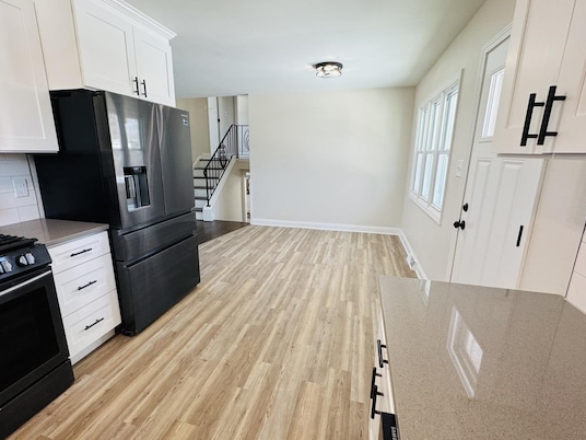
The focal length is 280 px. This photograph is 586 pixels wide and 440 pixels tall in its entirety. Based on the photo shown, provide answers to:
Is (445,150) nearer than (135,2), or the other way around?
(135,2)

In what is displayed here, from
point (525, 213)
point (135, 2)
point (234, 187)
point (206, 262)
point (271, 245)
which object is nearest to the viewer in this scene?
point (525, 213)

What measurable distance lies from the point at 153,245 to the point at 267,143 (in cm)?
361

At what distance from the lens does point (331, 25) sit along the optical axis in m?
2.43

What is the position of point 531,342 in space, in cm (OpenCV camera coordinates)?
(73, 38, 89)

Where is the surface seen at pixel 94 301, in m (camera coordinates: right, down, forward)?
(-1.40, 0.57, 1.93)

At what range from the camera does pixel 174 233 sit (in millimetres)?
2533

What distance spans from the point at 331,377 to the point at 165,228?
1766mm

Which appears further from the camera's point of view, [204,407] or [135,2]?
[135,2]

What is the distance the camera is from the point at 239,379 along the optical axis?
6.02 feet

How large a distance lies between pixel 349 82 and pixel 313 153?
1.34m

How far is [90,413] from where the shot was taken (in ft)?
5.11

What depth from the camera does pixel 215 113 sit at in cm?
834

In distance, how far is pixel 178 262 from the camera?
8.57 ft

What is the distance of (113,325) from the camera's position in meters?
2.10

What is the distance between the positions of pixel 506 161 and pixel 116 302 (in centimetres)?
279

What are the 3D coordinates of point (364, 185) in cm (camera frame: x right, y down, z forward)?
(131, -64, 519)

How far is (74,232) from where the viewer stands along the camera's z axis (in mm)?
1772

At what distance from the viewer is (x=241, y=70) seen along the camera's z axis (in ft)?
12.2

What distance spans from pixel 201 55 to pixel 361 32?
1.73 metres

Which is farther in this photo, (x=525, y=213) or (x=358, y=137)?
(x=358, y=137)

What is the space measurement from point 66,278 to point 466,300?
7.23 feet

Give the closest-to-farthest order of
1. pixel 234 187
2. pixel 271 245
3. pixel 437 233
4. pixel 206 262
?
pixel 437 233, pixel 206 262, pixel 271 245, pixel 234 187
